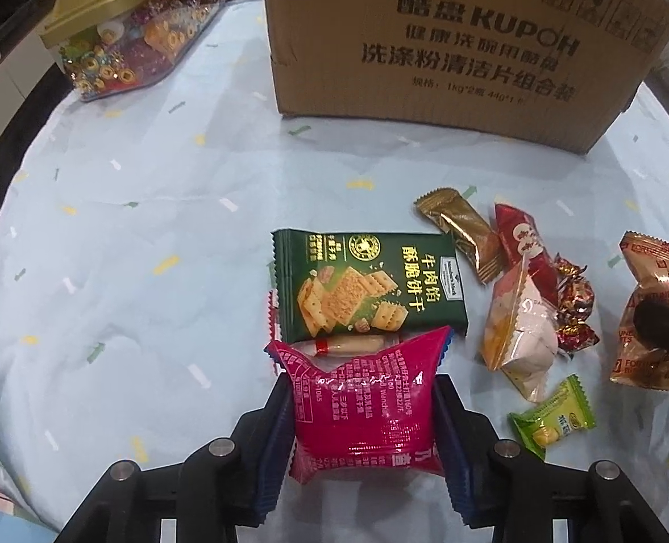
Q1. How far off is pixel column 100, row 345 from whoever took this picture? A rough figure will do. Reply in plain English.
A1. Its depth is about 0.16m.

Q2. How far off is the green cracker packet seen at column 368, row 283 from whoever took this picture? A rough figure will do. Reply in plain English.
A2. Its depth is about 0.15m.

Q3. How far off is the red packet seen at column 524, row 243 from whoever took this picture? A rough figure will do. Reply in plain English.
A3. Its depth is about 0.15m.

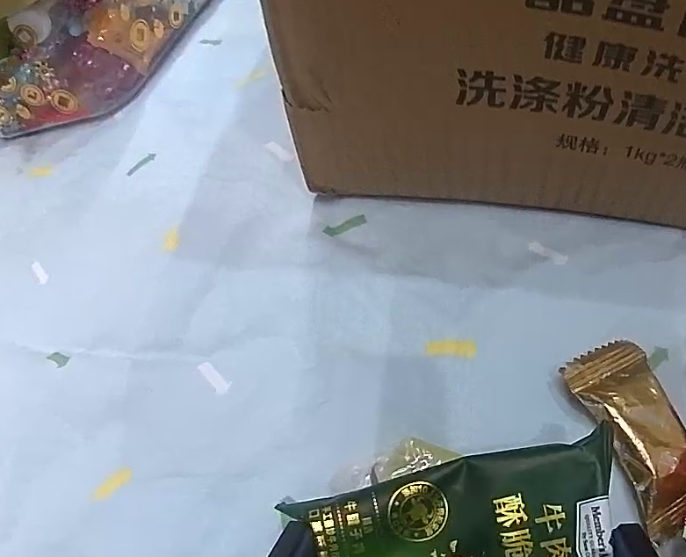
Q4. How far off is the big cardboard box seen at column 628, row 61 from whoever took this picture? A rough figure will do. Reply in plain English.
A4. Its depth is about 0.12m.

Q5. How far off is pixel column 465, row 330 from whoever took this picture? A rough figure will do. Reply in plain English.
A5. Its depth is about 0.16m.

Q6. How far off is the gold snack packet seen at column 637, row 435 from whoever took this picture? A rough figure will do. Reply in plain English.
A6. Its depth is about 0.13m.

